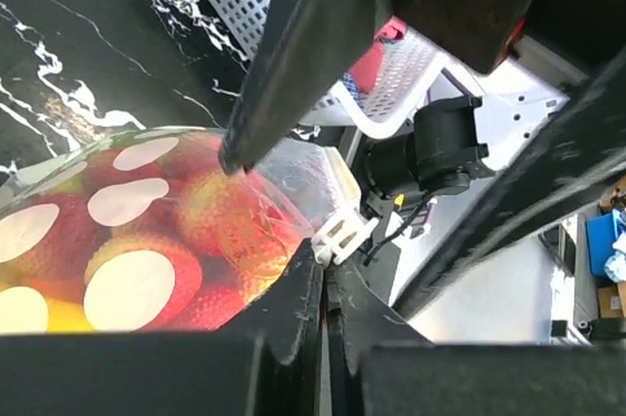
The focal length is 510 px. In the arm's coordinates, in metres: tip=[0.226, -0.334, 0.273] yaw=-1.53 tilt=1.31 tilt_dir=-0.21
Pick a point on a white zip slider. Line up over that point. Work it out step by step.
White zip slider: pixel (339, 235)
Where the gripper would land: (327, 249)
Gap right in the picture ~ -0.008 m (measured parallel to the ground, though from here the point appears right of the landing spot)
Gap up in the picture ~ 0.000 m
Picture right, in the arm's axes = (cos(yaw), sin(yaw)) = (cos(-1.53), sin(-1.53)) = (0.041, -0.999)
Picture up, in the arm's axes = (-sin(yaw), cos(yaw)) = (0.999, 0.041)
Move = gap right * picture right + gap up * picture up = -0.008 * (0.041, -0.999) + 0.000 * (0.999, 0.041) = (0.000, 0.008) m
Target = tip + move = (0.226, -0.334) + (0.000, 0.008) = (0.226, -0.326) m
Length of the move = sqrt(0.000**2 + 0.008**2) = 0.008 m
Already lined up (within 0.02 m)? 0.008 < 0.02, so yes
